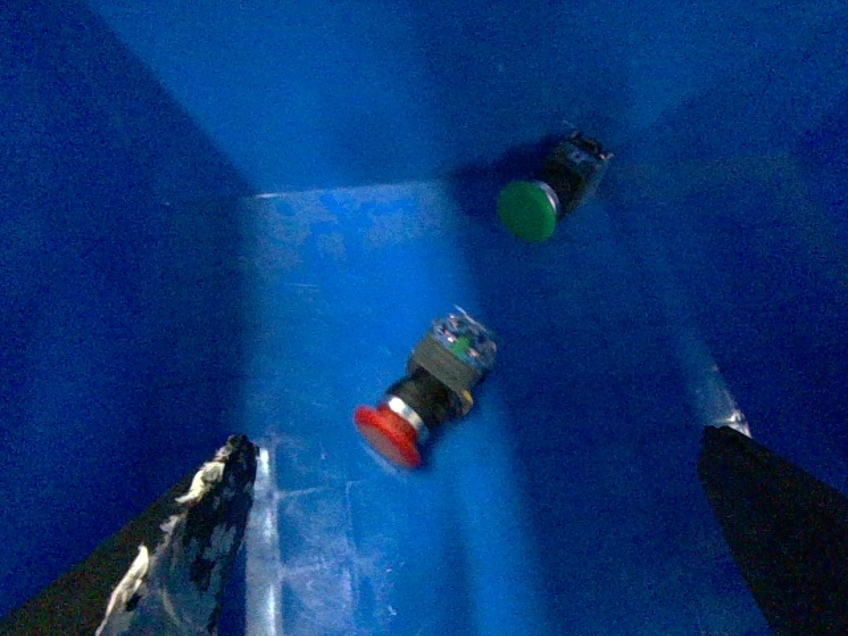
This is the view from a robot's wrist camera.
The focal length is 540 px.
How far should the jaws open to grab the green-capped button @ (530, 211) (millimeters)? Approximately 33 mm.
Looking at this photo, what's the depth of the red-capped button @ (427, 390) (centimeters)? Approximately 23.9 cm.
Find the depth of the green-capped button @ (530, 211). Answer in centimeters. Approximately 28.9 cm.
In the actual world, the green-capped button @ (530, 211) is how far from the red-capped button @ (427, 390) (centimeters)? Approximately 11.8 cm.
